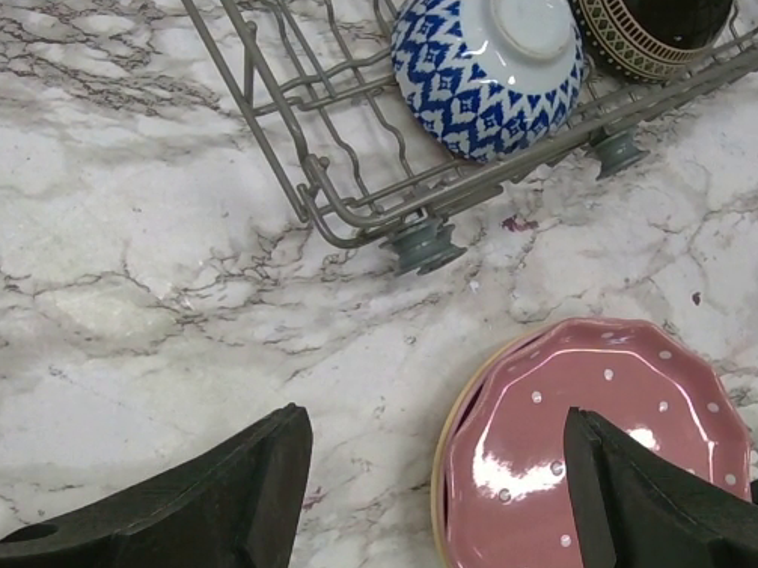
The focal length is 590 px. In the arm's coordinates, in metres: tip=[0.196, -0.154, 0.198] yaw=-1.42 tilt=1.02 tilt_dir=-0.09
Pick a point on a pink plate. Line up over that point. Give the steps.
Pink plate: at (617, 368)
Going straight down, the gripper lands at: (325, 416)
Offset right in the picture ≈ 0.165 m
Offset up in the picture ≈ 0.028 m
Picture right, in the arm's axes = (cos(yaw), sin(yaw)) = (cos(-1.42), sin(-1.42)) = (0.150, -0.989)
Picture up, in the arm's axes = (-sin(yaw), cos(yaw)) = (0.989, 0.150)
Move = offset right · picture right + offset up · picture up = 0.165 · (0.150, -0.989) + 0.028 · (0.989, 0.150) = (0.052, -0.159) m
New position = tip + move = (0.196, -0.154) + (0.052, -0.159) = (0.248, -0.313) m
Distance to move = √(0.052² + (-0.159)²) = 0.167 m
Lined up before moving (within 0.02 m)? 0.167 ≥ 0.02, so no
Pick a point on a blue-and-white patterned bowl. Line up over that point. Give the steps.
Blue-and-white patterned bowl: at (485, 51)
Going straight down, the gripper lands at: (325, 416)
Offset right in the picture ≈ 0.066 m
Offset up in the picture ≈ 0.184 m
Picture right, in the arm's axes = (cos(yaw), sin(yaw)) = (cos(-1.42), sin(-1.42)) = (0.150, -0.989)
Picture up, in the arm's axes = (-sin(yaw), cos(yaw)) = (0.989, 0.150)
Move = offset right · picture right + offset up · picture up = 0.066 · (0.150, -0.989) + 0.184 · (0.989, 0.150) = (0.192, -0.038) m
New position = tip + move = (0.196, -0.154) + (0.192, -0.038) = (0.388, -0.192) m
Distance to move = √(0.192² + (-0.038)²) = 0.196 m
Lined up before moving (within 0.02 m)? 0.196 ≥ 0.02, so no
